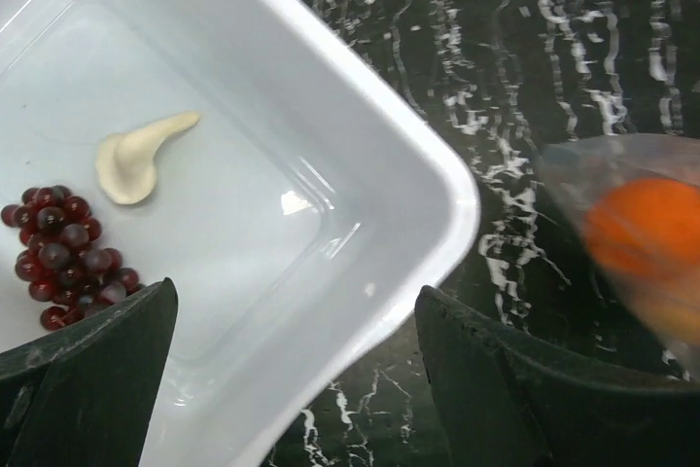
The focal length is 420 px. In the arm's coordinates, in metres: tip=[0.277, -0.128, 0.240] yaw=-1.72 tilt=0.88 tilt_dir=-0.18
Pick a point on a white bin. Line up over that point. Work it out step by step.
White bin: pixel (308, 216)
Where the gripper would land: (292, 259)
Gap right in the image ≈ 0.014 m
Gap up in the image ≈ 0.039 m
Image right, in the arm's axes = (cos(yaw), sin(yaw)) = (cos(-1.72), sin(-1.72)) = (-0.149, -0.989)
Image up, in the arm's axes = (-sin(yaw), cos(yaw)) = (0.989, -0.149)
Move = gap right · image right + gap up · image up = 0.014 · (-0.149, -0.989) + 0.039 · (0.989, -0.149) = (0.036, -0.020) m
Goal = tip + move = (0.277, -0.128) + (0.036, -0.020) = (0.313, -0.148) m
Length of the move = √(0.036² + (-0.020)²) = 0.041 m
Already lined up (within 0.02 m)? 0.041 ≥ 0.02, so no
